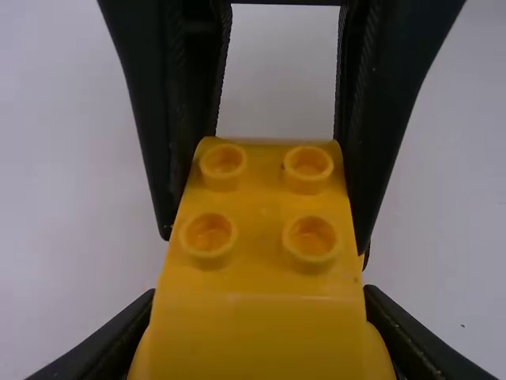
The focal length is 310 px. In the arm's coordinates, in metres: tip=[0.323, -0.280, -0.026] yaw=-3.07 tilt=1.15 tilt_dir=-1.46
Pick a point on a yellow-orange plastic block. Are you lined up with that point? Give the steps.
Yellow-orange plastic block: at (258, 296)
Going straight down, the gripper lands at: (261, 305)
Error right in the image ≈ 0.003 m
Error up in the image ≈ -0.013 m (measured parallel to the ground, though from here the point appears above the landing spot)
Image right, in the arm's axes = (cos(yaw), sin(yaw)) = (cos(-3.07), sin(-3.07)) = (-0.997, -0.072)
Image up, in the arm's axes = (-sin(yaw), cos(yaw)) = (0.072, -0.997)
Move = error right × image right + error up × image up = 0.003 × (-0.997, -0.072) + (-0.013) × (0.072, -0.997) = (-0.004, 0.013) m
New position = tip + move = (0.323, -0.280) + (-0.004, 0.013) = (0.319, -0.267) m
Length of the move = √((-0.004)² + 0.013²) = 0.014 m
Lined up (within 0.02 m)? 0.014 < 0.02, so yes
